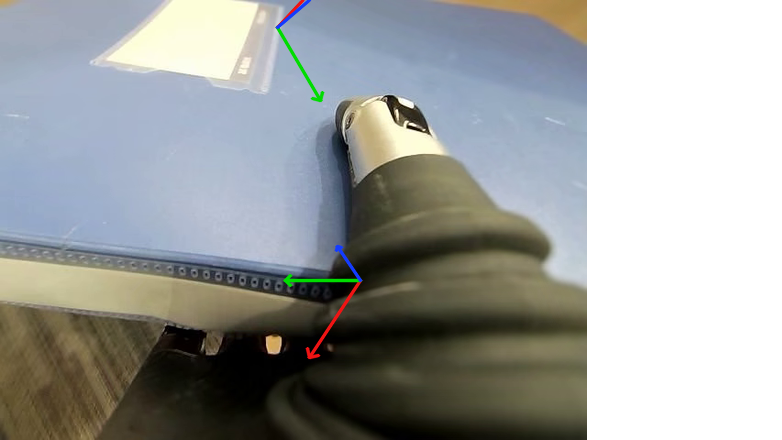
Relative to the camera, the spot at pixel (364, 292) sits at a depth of 2.7 inches.
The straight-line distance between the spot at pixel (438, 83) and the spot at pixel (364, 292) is 5.2 inches.
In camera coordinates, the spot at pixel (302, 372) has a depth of 2.4 inches.
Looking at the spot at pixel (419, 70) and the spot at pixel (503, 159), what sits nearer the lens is the spot at pixel (503, 159).
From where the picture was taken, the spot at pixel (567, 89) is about 6.0 inches away.
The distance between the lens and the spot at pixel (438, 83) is 6.0 inches.
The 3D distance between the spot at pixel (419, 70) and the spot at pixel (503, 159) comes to 3.0 inches.
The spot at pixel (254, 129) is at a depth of 4.5 inches.
